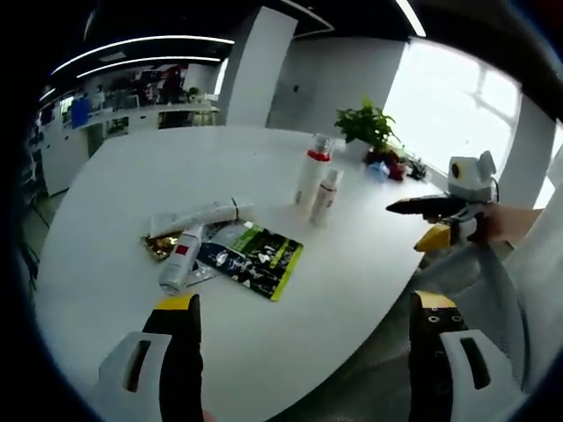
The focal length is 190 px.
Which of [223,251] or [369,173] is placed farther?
[369,173]

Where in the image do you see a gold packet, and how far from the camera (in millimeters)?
(159, 245), 213 millimeters

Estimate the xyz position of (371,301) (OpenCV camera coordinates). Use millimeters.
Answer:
(107, 128, 243)

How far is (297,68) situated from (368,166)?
9.356 feet

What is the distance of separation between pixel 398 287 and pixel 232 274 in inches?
10.76

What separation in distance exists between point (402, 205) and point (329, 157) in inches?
6.32

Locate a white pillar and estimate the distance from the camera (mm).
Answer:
[255,66], 1929 mm

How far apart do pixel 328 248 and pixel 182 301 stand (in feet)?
0.879

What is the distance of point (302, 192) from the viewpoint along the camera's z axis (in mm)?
375

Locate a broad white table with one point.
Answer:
(132, 176)

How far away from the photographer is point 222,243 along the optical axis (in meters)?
0.257

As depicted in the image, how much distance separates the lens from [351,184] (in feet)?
2.098

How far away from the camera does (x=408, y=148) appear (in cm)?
189.0

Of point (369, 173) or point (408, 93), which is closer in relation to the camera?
point (369, 173)

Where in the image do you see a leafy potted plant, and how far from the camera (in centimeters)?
(367,125), 87.0 centimeters

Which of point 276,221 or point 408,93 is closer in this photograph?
point 276,221

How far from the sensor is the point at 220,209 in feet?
0.936

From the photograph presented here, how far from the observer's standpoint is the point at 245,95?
2.185m

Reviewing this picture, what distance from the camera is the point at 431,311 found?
73mm

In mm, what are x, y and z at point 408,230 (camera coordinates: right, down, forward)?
(311, 41, 469)

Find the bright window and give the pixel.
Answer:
(449, 97)

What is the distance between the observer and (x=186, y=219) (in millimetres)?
251
